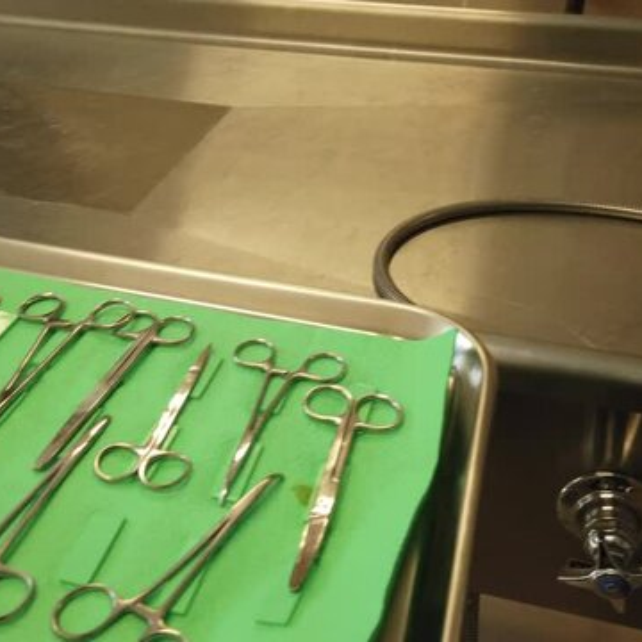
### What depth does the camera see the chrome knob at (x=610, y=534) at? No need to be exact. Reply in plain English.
Close to 757 millimeters.

